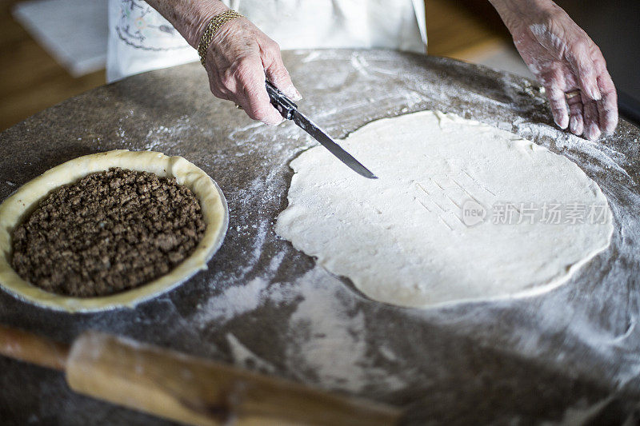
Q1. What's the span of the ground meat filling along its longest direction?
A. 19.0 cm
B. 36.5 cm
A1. A

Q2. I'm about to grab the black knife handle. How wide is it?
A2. 1.7 cm

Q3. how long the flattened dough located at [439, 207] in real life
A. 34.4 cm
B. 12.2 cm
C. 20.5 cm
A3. A

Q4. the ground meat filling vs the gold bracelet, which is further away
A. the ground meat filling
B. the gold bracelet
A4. B

